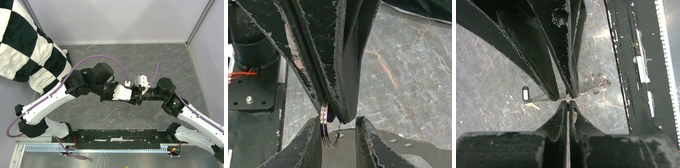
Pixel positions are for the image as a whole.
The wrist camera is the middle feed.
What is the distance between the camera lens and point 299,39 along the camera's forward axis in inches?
4.70

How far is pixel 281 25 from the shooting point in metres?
0.116

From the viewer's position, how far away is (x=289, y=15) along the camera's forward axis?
4.39 inches

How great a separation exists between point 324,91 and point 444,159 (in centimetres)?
35.4

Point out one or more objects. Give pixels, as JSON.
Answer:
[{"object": "keyring", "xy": [324, 125]}]

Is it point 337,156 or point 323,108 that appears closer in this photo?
point 323,108

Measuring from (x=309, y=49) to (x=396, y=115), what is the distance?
386 mm

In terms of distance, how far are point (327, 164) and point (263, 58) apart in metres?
0.188

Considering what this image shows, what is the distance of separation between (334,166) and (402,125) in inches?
4.41

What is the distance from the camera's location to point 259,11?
113 mm

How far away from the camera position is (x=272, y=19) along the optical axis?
11.4 centimetres

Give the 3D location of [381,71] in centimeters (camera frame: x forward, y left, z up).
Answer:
(54.7, -6.5, 1.9)

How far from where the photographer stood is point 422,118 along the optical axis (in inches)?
19.37

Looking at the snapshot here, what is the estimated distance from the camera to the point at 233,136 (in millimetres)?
475

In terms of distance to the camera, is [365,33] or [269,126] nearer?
[365,33]

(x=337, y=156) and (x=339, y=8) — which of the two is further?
(x=337, y=156)

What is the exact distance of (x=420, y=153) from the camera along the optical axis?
45.9cm

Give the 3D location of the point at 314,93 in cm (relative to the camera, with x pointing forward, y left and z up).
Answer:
(14.3, 1.0, -0.4)
